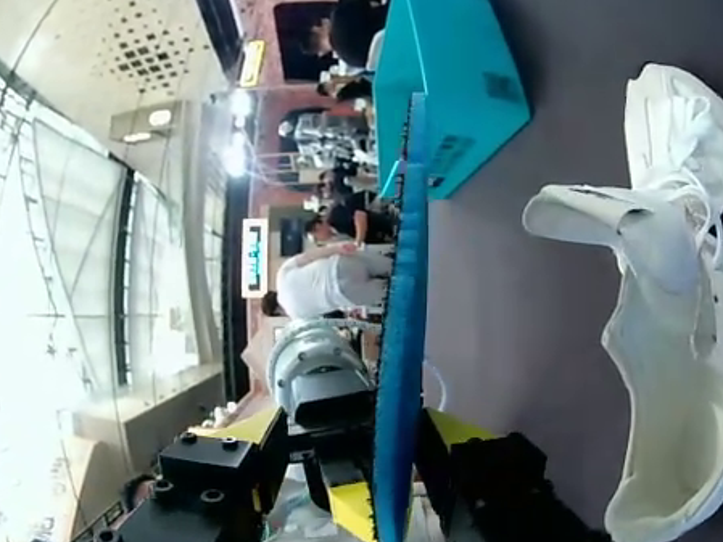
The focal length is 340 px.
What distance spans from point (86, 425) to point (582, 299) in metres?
6.225

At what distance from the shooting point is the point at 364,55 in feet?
5.856

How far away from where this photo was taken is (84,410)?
3.812 m

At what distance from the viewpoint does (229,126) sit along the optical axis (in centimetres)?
583.2

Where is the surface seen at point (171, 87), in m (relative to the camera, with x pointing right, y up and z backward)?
(-3.569, 3.550, -5.029)

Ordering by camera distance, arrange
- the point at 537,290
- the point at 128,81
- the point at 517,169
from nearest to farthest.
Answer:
the point at 537,290 < the point at 517,169 < the point at 128,81

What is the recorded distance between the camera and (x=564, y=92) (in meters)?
0.285

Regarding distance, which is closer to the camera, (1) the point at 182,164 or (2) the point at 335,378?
(2) the point at 335,378

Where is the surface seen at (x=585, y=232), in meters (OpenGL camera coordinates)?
(0.079, 0.014, -0.100)

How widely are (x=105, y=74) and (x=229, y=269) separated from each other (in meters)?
4.900

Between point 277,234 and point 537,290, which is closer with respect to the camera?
point 537,290

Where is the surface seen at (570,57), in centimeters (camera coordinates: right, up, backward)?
(22.4, 23.2, -25.8)

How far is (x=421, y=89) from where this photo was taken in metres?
0.725

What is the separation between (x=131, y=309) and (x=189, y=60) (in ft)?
16.099

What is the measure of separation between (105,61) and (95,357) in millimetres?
5365

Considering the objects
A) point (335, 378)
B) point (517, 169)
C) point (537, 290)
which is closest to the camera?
point (335, 378)

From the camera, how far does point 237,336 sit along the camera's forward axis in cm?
682.3

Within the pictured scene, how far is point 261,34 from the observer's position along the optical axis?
16.109 feet

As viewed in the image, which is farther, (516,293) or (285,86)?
(285,86)

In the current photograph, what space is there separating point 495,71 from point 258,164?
6.512 meters

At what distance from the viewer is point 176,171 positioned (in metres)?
5.601

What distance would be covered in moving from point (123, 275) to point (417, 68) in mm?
6661

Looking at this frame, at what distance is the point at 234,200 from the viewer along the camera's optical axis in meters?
6.458
